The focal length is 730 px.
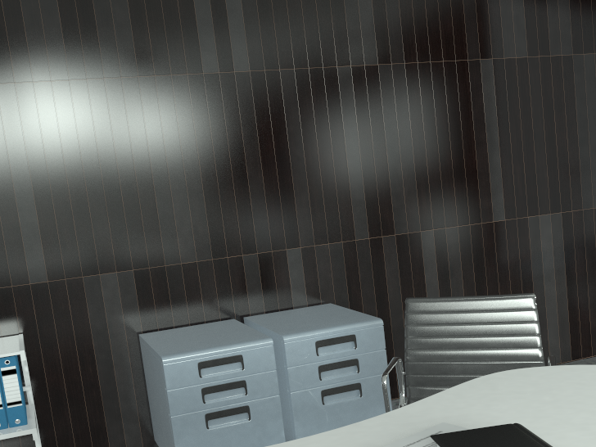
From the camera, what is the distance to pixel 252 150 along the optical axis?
3.54 metres

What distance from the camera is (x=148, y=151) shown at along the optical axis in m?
3.35

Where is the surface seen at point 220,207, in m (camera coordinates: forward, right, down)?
(3.48, -0.37, -0.08)

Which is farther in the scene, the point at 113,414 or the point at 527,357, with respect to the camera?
the point at 113,414

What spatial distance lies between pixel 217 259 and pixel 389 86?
1.27 m

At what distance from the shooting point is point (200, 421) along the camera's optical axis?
2896mm

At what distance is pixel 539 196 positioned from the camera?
13.7 feet

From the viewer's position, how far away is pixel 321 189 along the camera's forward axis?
367cm

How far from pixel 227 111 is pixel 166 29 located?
0.47 m

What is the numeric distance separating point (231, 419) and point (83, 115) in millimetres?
1495

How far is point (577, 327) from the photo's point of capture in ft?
14.2

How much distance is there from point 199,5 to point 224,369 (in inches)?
67.3

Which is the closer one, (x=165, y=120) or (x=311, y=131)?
(x=165, y=120)

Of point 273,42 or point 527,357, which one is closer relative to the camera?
point 527,357

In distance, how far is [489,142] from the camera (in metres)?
4.04

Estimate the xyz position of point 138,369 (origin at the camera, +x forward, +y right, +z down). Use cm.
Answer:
(337, -75, 69)

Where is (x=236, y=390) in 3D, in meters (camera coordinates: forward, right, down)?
(2.97, -0.26, 0.69)

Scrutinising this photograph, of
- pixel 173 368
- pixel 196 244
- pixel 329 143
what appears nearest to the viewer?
pixel 173 368

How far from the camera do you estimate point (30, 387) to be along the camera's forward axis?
10.4ft

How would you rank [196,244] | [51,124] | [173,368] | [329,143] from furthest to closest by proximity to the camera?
1. [329,143]
2. [196,244]
3. [51,124]
4. [173,368]

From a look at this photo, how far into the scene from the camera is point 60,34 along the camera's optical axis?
3.21 meters

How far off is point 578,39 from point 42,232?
3118 mm

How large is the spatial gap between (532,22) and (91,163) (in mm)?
2537
